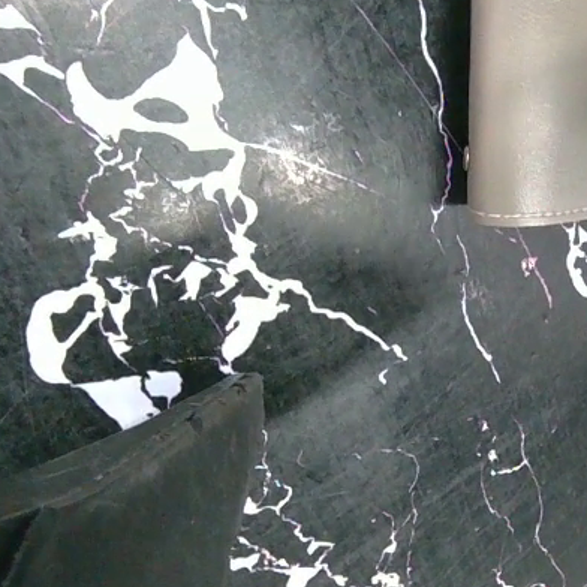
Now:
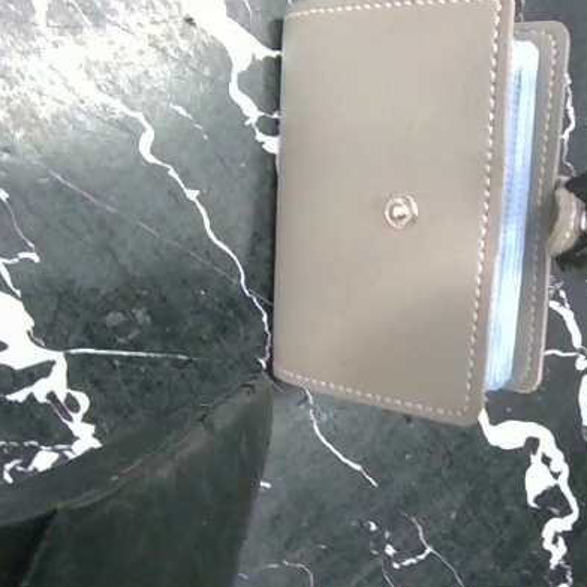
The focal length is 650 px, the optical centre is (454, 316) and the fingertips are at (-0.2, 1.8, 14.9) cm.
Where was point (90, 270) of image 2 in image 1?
[296, 50]
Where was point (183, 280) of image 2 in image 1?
[384, 94]
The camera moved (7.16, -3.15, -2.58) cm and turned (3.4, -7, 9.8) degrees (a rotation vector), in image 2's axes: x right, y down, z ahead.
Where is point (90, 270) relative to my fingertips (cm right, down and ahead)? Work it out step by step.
Match in image 1: (296, 50)
Lens distortion: small
Corrected for the turn = (296, 50) rotated by (-3.4, 7, -9.8) degrees = (343, 122)
Disparity in x = 343 - 90 = 253 px
Pixels from centre = 343 - 454 = -111 px
Depth = (focal length × move right - pixels from centre × move ahead) / disparity = (650 × 7.16 - (-111) × (-2.58)) / 253 = (4654 - 286.38) / 253 = 4367.62 / 253 = 17.3 cm
Right of the camera = (x - centre x) × depth / focal length = (90 - 454) × 17.3 / 650 = -9.7 cm
Down from the camera = (y - centre y) × depth / focal length = (270 - 316) × 17.3 / 650 = -1.2 cm
From the fingertips = (right, down, depth) - fingertips = (-9.7, -1.2, 17.3) - (-0.2, 1.8, 14.9) = (-9.5, -3.0, 2.4) cm
If I closed now, would that point be between the fingertips? no
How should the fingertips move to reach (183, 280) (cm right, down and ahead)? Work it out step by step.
Match in image 1: (384, 94)
Lens distortion: small
Corrected for the turn = (384, 94) rotated by (-3.4, 7, -9.8) degrees = (431, 146)
Disparity in x = 431 - 183 = 248 px
Pixels from centre = 431 - 454 = -23 px
Depth = (focal length × move right - pixels from centre × move ahead) / disparity = (650 × 7.16 - (-23) × (-2.58)) / 248 = (4654 - 59.34) / 248 = 4594.66 / 248 = 18.5 cm
Right of the camera = (x - centre x) × depth / focal length = (183 - 454) × 18.5 / 650 = -7.7 cm
Down from the camera = (y - centre y) × depth / focal length = (280 - 316) × 18.5 / 650 = -1.0 cm
From the fingertips = (right, down, depth) - fingertips = (-7.7, -1.0, 18.5) - (-0.2, 1.8, 14.9) = (-7.5, -2.8, 3.6) cm
If I closed now, would that point be between the fingertips? no
